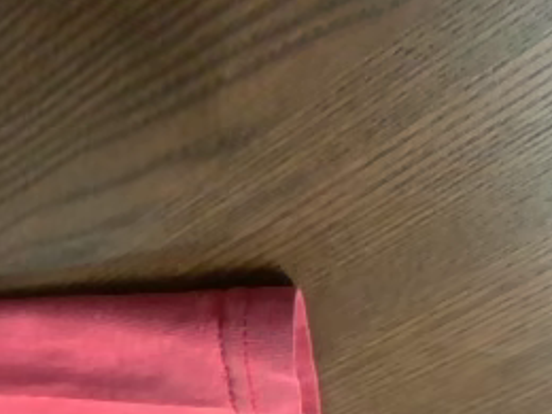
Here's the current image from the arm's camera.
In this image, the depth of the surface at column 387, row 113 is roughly 15.7 cm.
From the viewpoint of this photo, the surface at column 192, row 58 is 15.2 cm away.
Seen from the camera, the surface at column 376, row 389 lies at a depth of 20.1 cm.
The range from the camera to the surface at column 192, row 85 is 15.5 cm.
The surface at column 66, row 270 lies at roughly 18.2 cm from the camera.
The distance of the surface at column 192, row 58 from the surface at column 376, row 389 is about 11.1 cm.
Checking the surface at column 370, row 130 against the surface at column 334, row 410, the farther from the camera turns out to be the surface at column 334, row 410.
